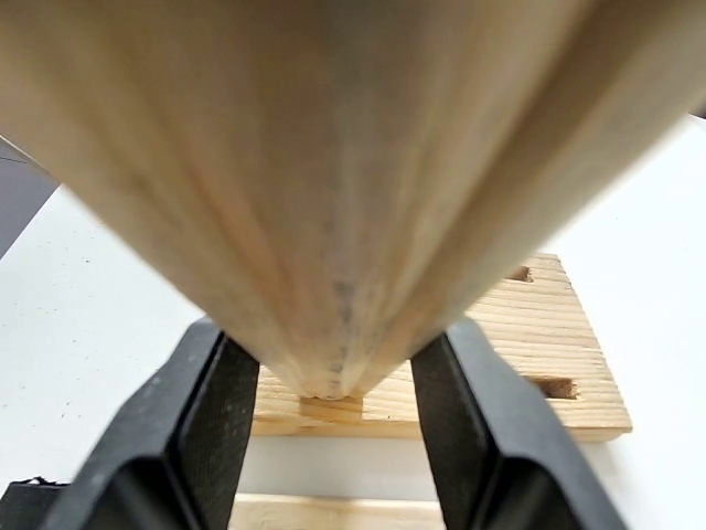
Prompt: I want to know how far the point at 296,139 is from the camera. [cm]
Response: 3.3 centimeters.

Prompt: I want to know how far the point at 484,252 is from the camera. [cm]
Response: 4.9 centimeters.

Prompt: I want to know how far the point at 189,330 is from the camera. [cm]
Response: 7.2 centimeters.

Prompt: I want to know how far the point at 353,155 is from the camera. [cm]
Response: 3.4 centimeters.

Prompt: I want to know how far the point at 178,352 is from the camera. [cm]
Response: 6.7 centimeters.

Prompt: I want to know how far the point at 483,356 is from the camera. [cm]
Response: 6.6 centimeters.

